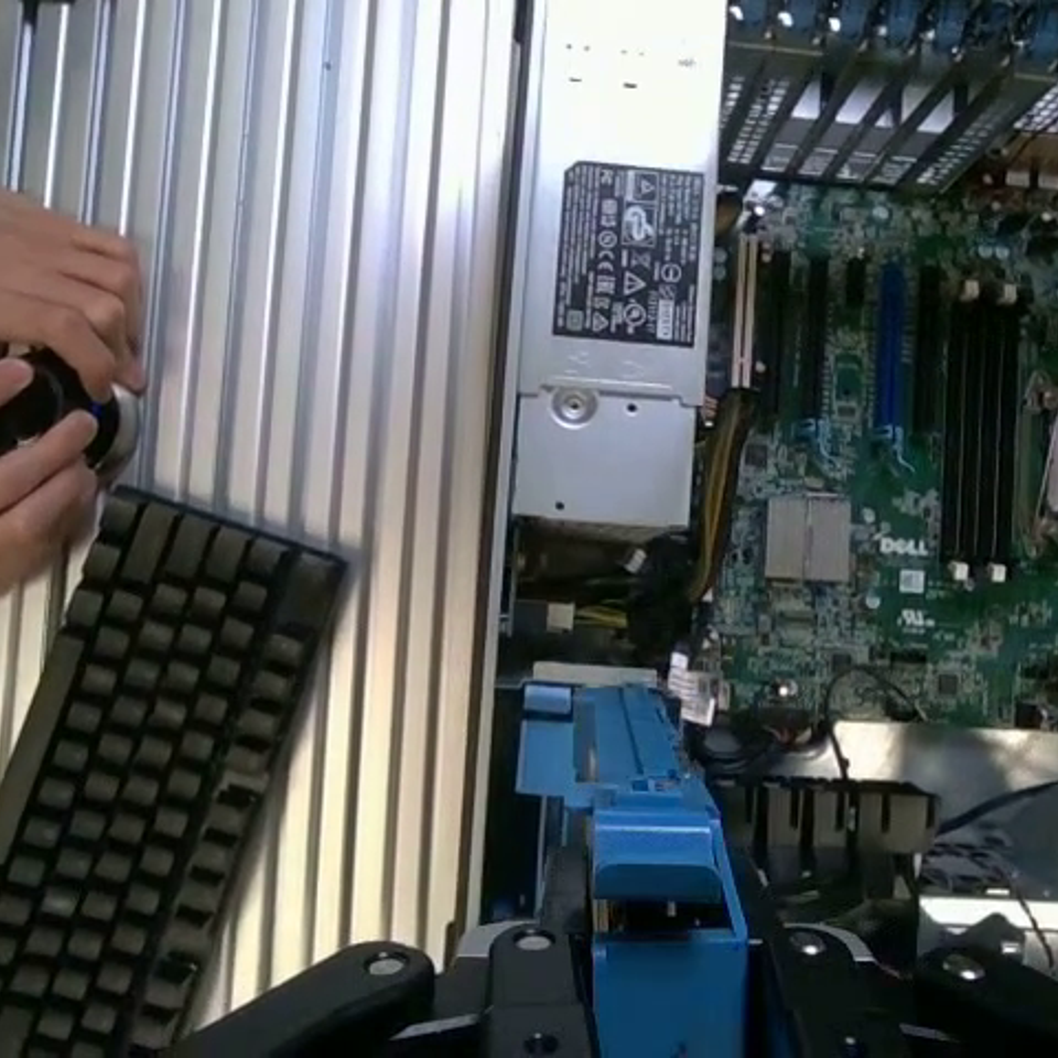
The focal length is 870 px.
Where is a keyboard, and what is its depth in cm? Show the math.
Position in the image: (106, 772)
Edge pixels: (9, 767), (242, 851)
Size in the image = sqrt((242 - 9)**2 + (851 - 767)**2) = 248 px
Actual size ~ 12.1 cm
Depth = focal length * actual size / size in the image = 870 * 12.1 / 248 = 42.4 cm
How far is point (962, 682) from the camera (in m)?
0.460
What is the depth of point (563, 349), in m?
0.307
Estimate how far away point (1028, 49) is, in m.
0.355
